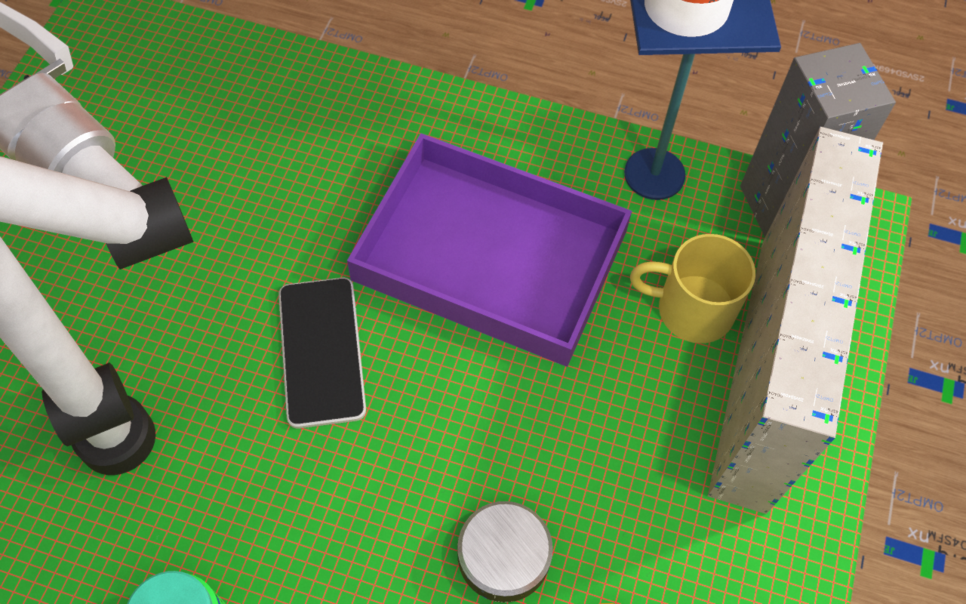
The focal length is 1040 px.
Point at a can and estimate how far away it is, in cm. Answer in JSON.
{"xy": [504, 551], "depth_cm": 92.0}
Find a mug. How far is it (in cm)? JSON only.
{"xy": [706, 278], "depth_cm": 109.0}
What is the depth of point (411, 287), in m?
1.039
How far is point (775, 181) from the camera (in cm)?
106.3
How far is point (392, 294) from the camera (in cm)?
107.2
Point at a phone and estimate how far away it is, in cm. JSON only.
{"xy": [321, 353], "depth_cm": 103.6}
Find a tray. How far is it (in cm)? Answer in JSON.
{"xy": [490, 248], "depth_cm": 110.4}
